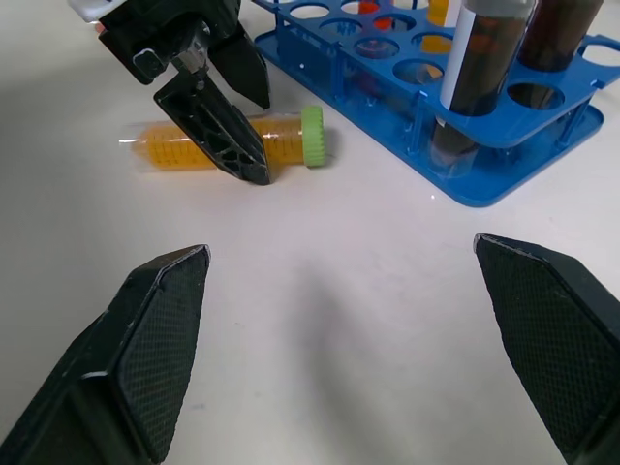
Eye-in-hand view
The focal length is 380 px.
Question: Which is farther away in this picture, pixel [271, 184] or pixel [466, 421]?
Answer: Pixel [271, 184]

Question: what depth is the ribbed green screw cap at pixel [313, 137] at
No need to be exact.
Answer: 21 centimetres

Question: Please report the distance between the lens and pixel [325, 239]. No need to be exact.
Answer: 19 centimetres

Question: Could you estimate how far pixel [494, 173] is from the camera? No need to be exact.
Answer: 21 centimetres

Question: Which one is deeper in the image, pixel [559, 399] or pixel [223, 47]?
Answer: Pixel [223, 47]

